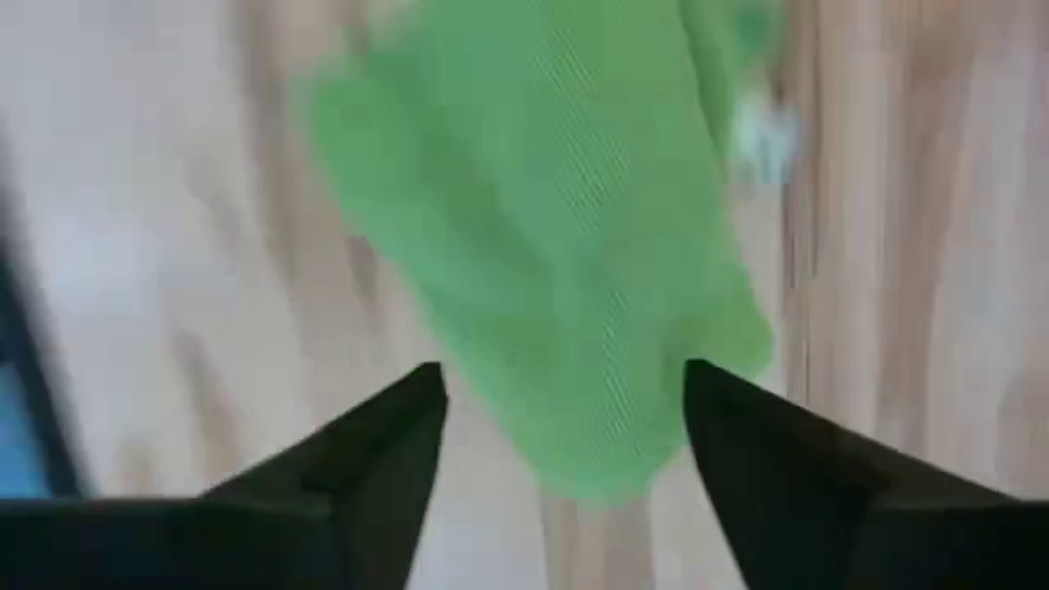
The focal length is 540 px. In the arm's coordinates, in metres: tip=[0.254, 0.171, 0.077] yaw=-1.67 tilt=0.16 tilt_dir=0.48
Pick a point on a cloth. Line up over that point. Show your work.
Cloth: pixel (541, 246)
Going straight down, the gripper lands at: (575, 349)
Error right in the image ~ -0.009 m
Error up in the image ~ 0.025 m
Image right, in the arm's axes = (cos(yaw), sin(yaw)) = (cos(-1.67), sin(-1.67)) = (-0.099, -0.995)
Image up, in the arm's axes = (-sin(yaw), cos(yaw)) = (0.995, -0.099)
Move = error right * image right + error up * image up = -0.009 * (-0.099, -0.995) + 0.025 * (0.995, -0.099) = (0.026, 0.006) m
Goal = tip + move = (0.254, 0.171) + (0.026, 0.006) = (0.280, 0.177) m
Length of the move = sqrt(0.026**2 + 0.006**2) = 0.027 m
Lined up already (within 0.02 m)? 0.027 >= 0.02, so no
